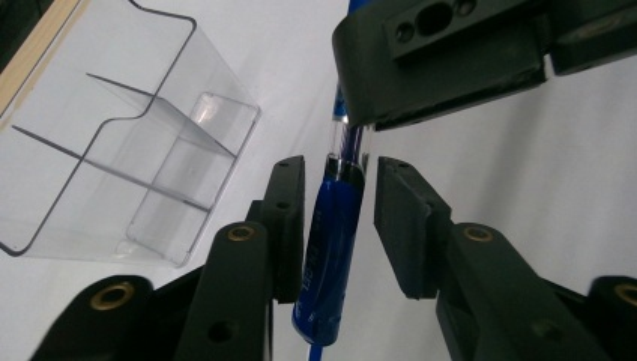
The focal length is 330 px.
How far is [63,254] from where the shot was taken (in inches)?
5.49

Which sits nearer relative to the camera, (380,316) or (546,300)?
(546,300)

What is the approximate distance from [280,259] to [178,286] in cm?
2.2

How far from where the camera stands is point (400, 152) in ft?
0.677

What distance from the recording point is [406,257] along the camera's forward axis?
0.085 m

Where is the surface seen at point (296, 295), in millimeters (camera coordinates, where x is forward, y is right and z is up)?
(89, -6, -31)

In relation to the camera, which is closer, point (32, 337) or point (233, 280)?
point (233, 280)

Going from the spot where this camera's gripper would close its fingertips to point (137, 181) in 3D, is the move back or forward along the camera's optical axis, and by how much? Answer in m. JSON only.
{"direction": "forward", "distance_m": 0.050}

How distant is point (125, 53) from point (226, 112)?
6.6 cm

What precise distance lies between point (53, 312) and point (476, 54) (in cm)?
30.5

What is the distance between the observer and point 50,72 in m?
0.169

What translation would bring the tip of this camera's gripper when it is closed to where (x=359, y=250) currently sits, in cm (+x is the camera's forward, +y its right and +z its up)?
(8.4, 1.5, -4.0)

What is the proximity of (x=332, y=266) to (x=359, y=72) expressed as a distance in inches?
2.10

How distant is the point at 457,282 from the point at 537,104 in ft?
0.576

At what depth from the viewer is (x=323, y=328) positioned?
96 millimetres

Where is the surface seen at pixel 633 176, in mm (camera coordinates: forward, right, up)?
(172, 167, 2)

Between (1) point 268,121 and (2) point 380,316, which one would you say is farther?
(1) point 268,121

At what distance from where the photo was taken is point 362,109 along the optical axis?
0.240ft

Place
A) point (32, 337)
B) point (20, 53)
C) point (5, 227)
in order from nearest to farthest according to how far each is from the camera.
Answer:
point (5, 227), point (32, 337), point (20, 53)

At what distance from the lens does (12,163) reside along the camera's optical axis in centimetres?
16.0

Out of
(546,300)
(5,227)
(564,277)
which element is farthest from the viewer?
(564,277)

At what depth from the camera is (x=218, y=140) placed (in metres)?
0.208

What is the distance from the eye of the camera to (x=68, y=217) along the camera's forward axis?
0.442 feet

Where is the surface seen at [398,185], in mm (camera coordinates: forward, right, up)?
(91, 22, -1)

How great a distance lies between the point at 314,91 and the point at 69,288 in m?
0.229

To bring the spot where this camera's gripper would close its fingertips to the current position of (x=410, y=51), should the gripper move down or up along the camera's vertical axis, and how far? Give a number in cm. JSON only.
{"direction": "up", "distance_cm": 2.6}

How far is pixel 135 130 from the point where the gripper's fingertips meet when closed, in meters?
0.105
